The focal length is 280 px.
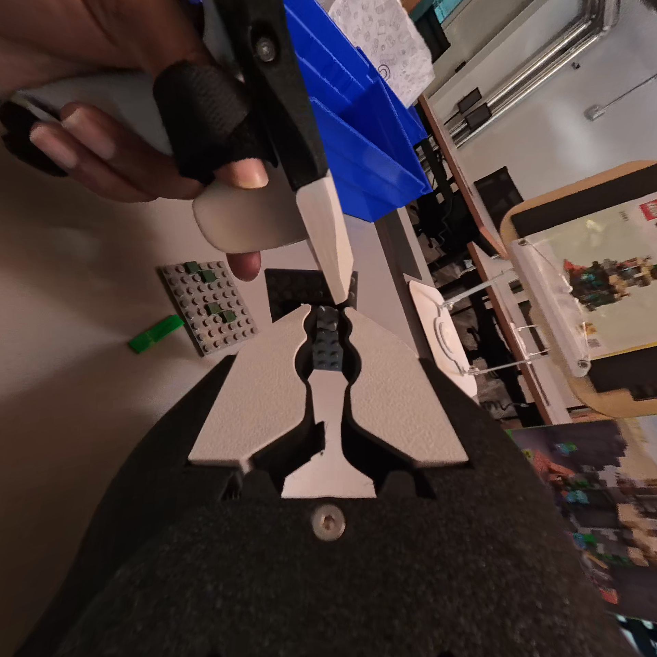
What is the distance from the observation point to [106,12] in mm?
79

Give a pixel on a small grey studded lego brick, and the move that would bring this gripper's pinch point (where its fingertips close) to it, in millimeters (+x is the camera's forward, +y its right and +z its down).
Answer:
(326,346), offset (4, -1, 18)

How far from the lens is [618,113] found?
3.318 m

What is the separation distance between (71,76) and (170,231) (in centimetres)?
9.8

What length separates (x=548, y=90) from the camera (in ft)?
12.276

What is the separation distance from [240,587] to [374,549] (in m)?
0.022

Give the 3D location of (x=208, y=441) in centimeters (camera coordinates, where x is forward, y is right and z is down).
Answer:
(6.7, -2.9, 2.8)

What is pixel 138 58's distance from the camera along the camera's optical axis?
3.45 inches

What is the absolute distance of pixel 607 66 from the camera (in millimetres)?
3384

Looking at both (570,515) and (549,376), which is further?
(549,376)

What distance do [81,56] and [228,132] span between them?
6.2cm

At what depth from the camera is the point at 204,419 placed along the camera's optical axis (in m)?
0.073

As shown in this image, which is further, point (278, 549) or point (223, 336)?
point (223, 336)

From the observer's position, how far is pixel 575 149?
3554 mm

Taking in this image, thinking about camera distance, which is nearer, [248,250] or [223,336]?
[248,250]

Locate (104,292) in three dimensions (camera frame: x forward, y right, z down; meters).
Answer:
(0.153, -0.124, -0.020)

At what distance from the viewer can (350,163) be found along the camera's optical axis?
29.6cm

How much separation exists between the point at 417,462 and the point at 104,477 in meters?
0.142
